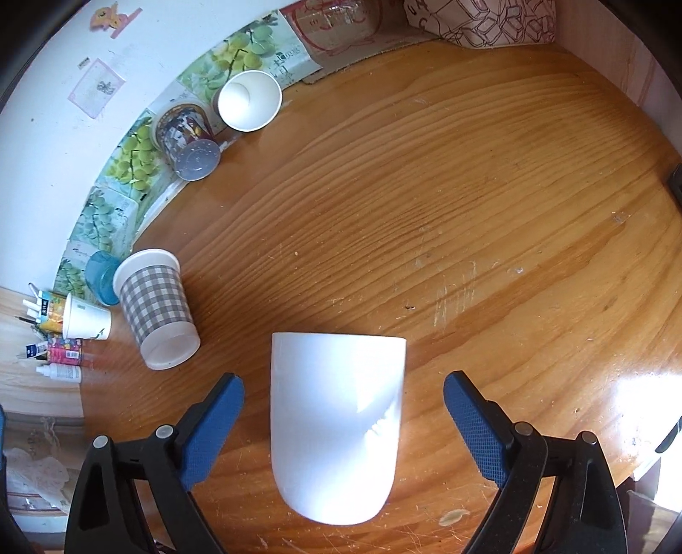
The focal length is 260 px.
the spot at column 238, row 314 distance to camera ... 19.4 centimetres
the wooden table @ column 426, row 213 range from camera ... 15.7 centimetres
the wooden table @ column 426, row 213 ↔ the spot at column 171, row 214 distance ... 30.6 centimetres
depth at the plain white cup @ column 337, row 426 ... 9.5 centimetres
